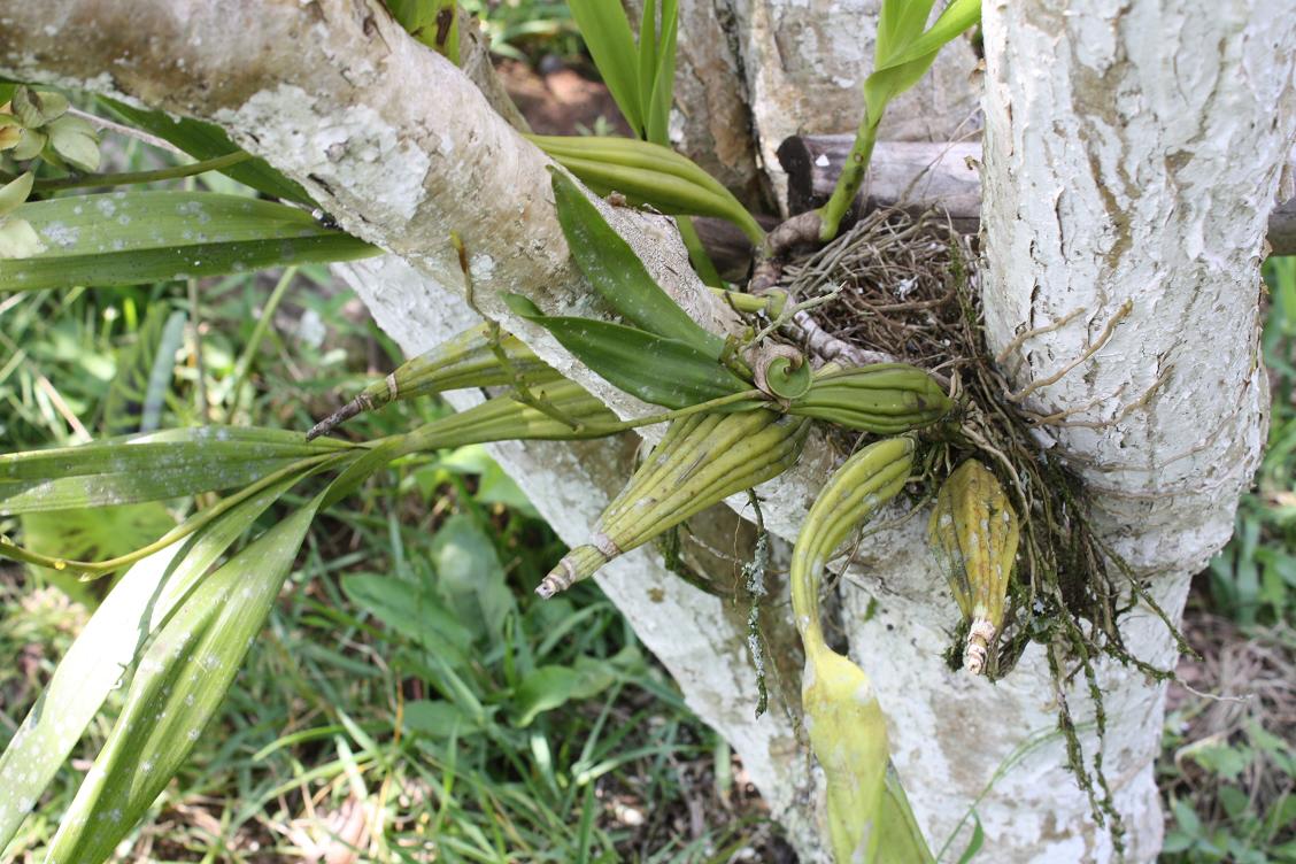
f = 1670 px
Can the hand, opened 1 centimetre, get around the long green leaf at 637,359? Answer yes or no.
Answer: no
